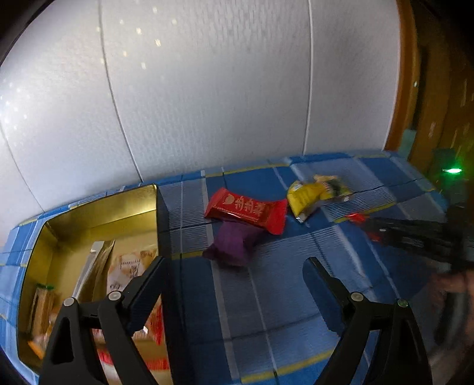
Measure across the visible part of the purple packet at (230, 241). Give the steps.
Physical size: about 4.7 cm
Edges: (216, 232), (251, 254)
Size in the image = sqrt((251 - 216)^2 + (254 - 232)^2) = 41 px
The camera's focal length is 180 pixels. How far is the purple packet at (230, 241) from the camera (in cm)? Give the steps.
Depth = focal length * physical size / size in the image = 180 * 4.7 / 41 = 20.6 cm
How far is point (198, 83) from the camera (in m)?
0.268
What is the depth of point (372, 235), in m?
0.192
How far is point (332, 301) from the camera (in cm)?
6.6
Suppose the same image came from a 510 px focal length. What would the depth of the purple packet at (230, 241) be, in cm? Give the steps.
Depth = focal length * physical size / size in the image = 510 * 4.7 / 41 = 58.5 cm
